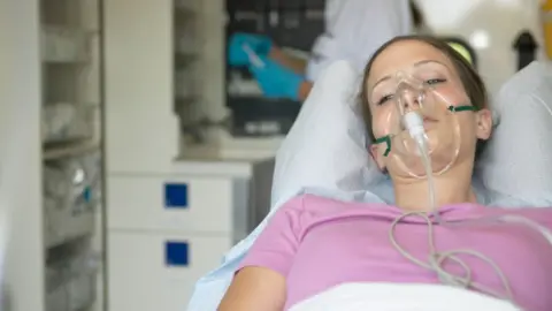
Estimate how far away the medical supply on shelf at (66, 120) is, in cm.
234.6
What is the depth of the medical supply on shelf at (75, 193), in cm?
241.0
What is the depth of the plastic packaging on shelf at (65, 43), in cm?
229.7
